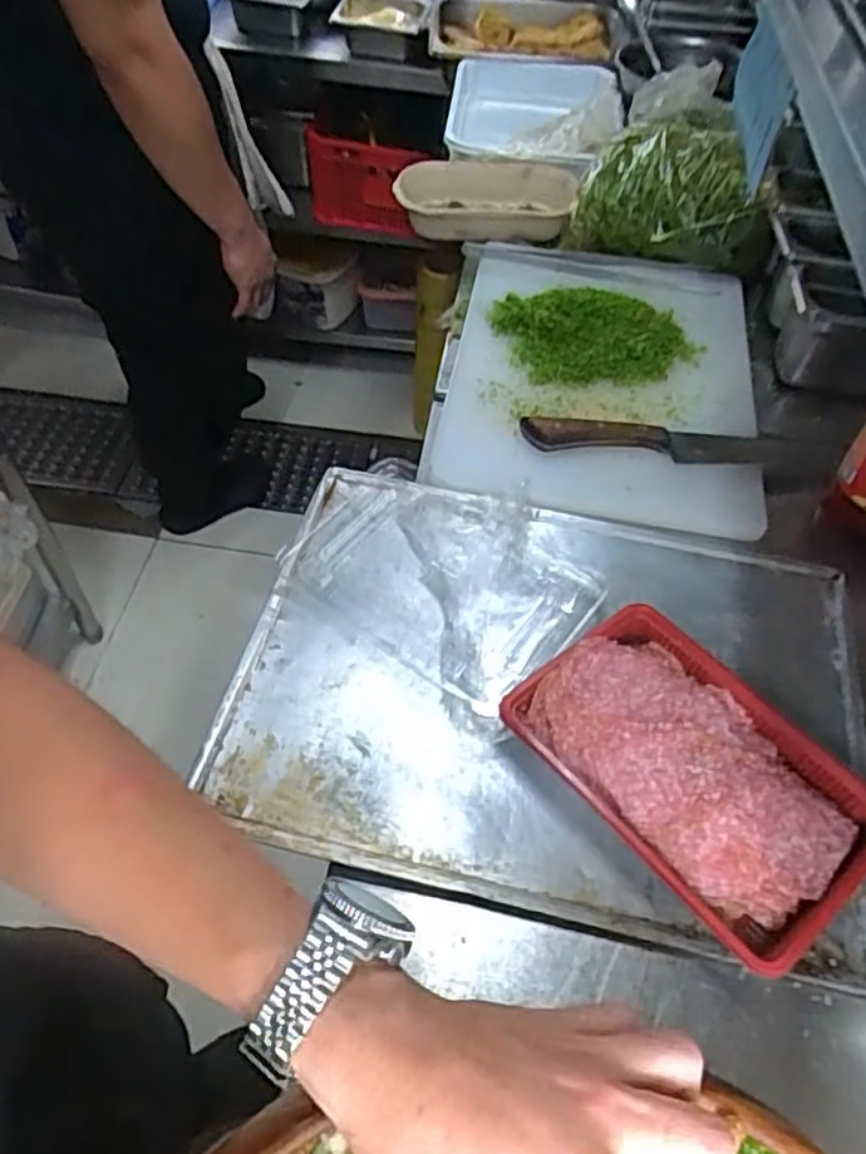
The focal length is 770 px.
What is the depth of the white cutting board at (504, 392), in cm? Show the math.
Edges: (424, 445), (766, 500)
Actual size across the view ≈ 35.4 cm
Apparent size = √((766 − 424)² + (500 − 445)²) = 346 px
Distance = focal length × actual size / apparent size = 770 × 35.4 / 346 = 78.8 cm
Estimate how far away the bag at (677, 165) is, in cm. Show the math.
Edges: (711, 62), (710, 269)
Actual size across the view ≈ 24.8 cm
Apparent size = √((711 − 710)² + (269 − 62)²) = 207 px
Distance = focal length × actual size / apparent size = 770 × 24.8 / 207 = 92.3 cm
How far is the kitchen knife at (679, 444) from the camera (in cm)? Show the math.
Edges: (519, 431), (836, 460)
Actual size across the view ≈ 29.4 cm
Apparent size = √((836 − 519)² + (460 − 431)²) = 318 px
Distance = focal length × actual size / apparent size = 770 × 29.4 / 318 = 71.2 cm
